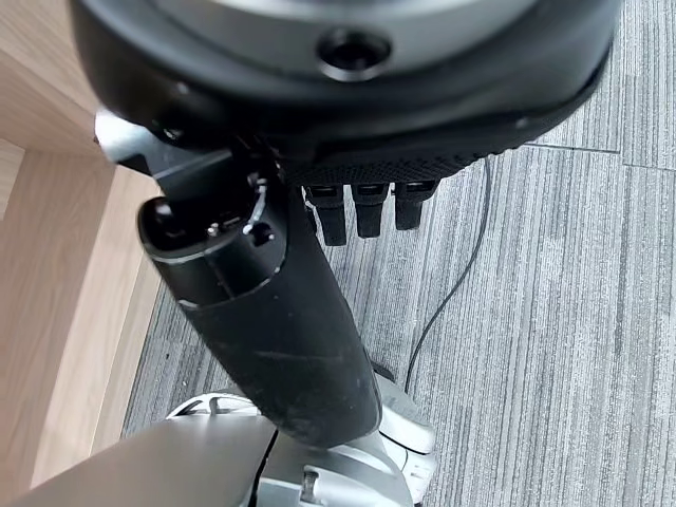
Does the spot at [339, 105] or the spot at [457, 211] sit farther from the camera?
The spot at [457, 211]

Compute the norm of the vector from the spot at [350, 167] to the spot at [546, 282].
49.4 cm

I want to know how far the spot at [546, 282] is from the camera.
45.7 cm

Depth estimate for the spot at [501, 401], please.
44.2 cm

